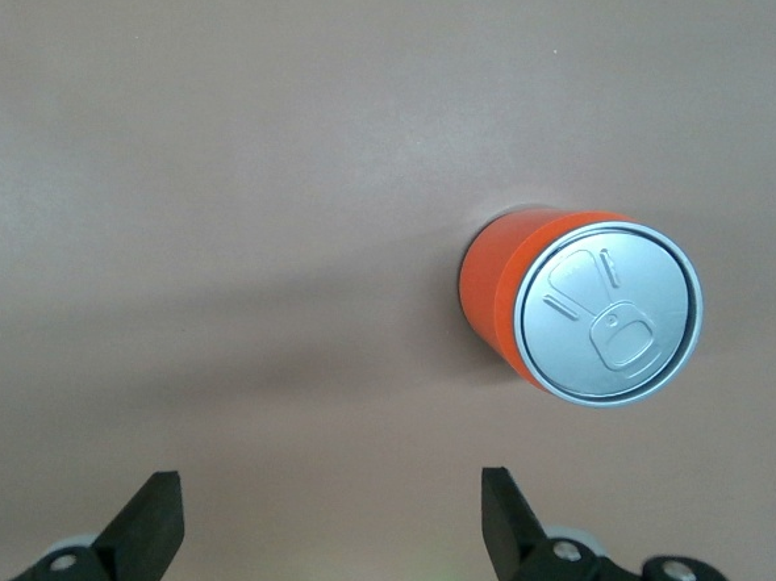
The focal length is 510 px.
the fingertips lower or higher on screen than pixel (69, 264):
lower
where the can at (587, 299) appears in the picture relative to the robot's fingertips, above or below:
above
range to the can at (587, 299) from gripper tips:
13.4 inches
